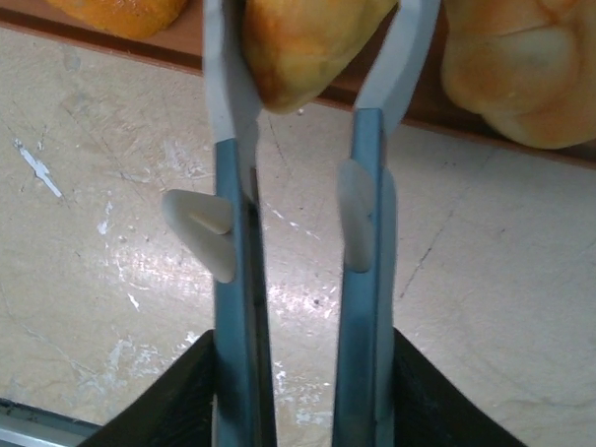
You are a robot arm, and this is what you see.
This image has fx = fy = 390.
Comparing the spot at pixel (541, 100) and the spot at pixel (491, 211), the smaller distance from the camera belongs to the spot at pixel (541, 100).
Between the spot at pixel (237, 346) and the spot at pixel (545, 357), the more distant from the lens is the spot at pixel (545, 357).
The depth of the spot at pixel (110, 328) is 220 millimeters.
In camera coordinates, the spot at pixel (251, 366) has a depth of 78 millimeters.
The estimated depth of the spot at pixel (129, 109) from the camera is 191 millimeters.
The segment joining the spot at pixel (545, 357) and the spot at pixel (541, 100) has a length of 130 millimeters.
